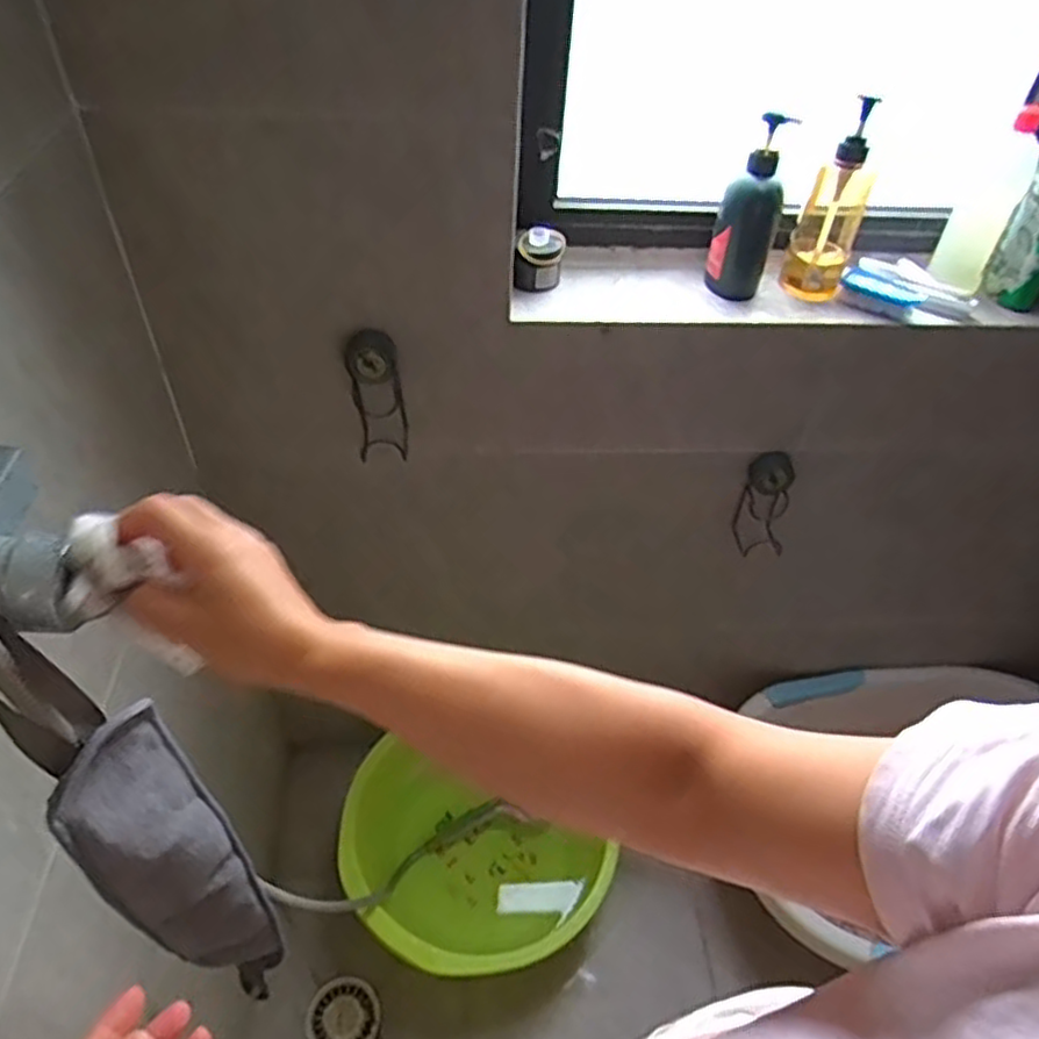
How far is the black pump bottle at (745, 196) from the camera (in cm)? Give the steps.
Endpoints: (781, 113), (723, 299)
True span: about 22.5 cm
Span in pixels = sqrt((781 - 723)^2 + (299 - 113)^2) = 195 px
Focal length: about 770 px
Distance from the camera = focal length * true span / span in pixels = 770 * 22.5 / 195 = 88.8 cm
